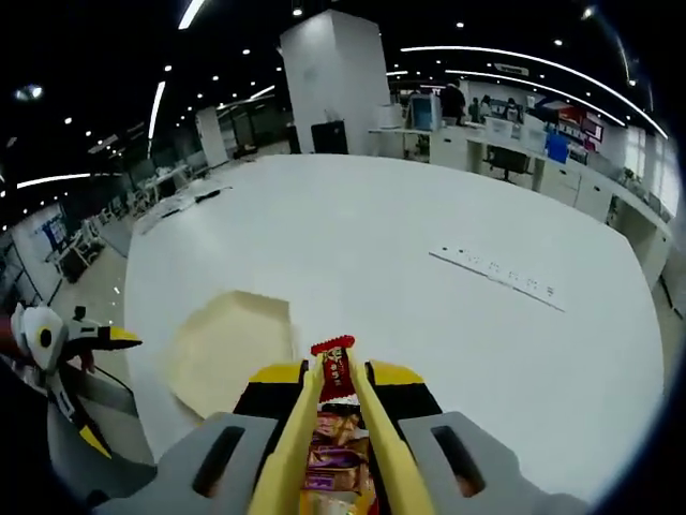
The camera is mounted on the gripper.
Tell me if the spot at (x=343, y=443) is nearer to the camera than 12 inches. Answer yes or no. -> yes
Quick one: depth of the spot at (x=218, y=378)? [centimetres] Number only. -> 24.9
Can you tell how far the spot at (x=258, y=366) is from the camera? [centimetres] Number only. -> 26.3
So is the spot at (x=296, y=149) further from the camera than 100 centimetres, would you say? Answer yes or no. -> yes
